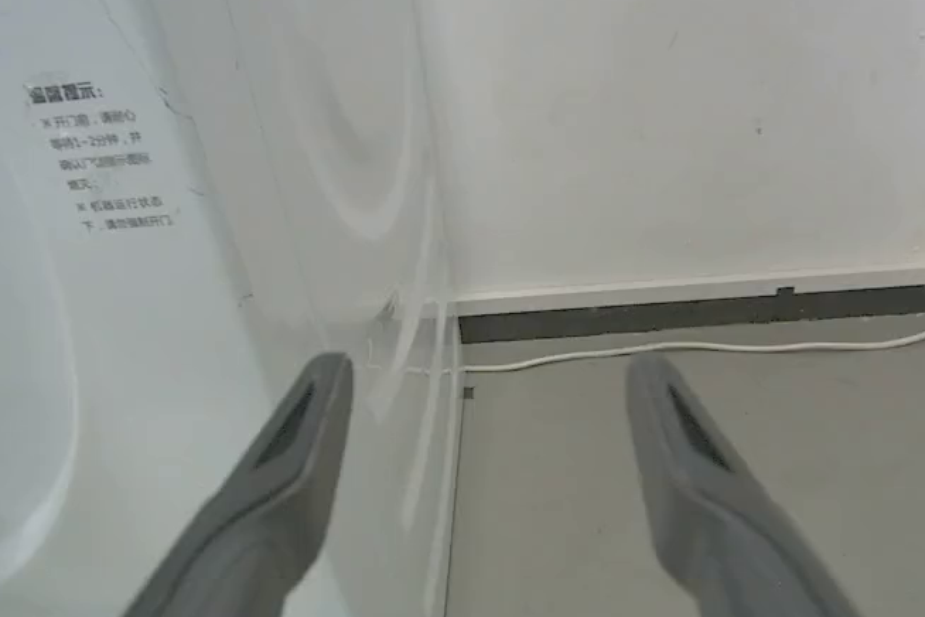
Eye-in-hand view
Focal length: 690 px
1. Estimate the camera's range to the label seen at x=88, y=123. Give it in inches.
From where the picture was taken, the label seen at x=88, y=123 is about 8.0 in away.
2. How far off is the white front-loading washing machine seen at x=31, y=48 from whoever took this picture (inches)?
From the viewpoint of this photo, the white front-loading washing machine seen at x=31, y=48 is 7.5 in away.
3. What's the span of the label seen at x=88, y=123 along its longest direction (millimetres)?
Measured end to end, the label seen at x=88, y=123 is approximately 47 mm.
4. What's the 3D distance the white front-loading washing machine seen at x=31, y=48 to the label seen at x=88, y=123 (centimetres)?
The white front-loading washing machine seen at x=31, y=48 and the label seen at x=88, y=123 are 2.4 cm apart.
